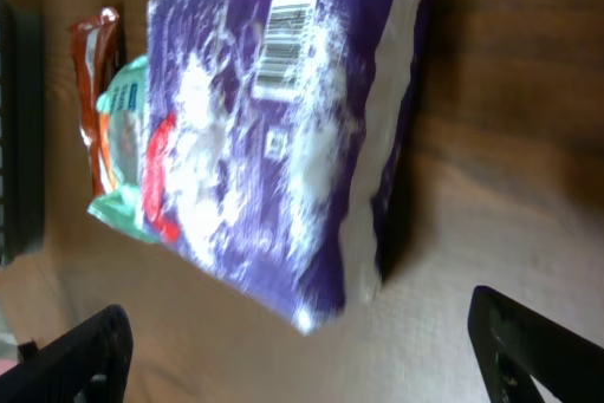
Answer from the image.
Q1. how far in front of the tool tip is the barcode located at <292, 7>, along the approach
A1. The barcode located at <292, 7> is 5.5 centimeters ahead.

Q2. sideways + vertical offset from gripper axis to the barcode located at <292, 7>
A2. Shift 0.1 centimeters right and 7.3 centimeters up.

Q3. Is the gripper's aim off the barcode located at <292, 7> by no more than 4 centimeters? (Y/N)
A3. N.

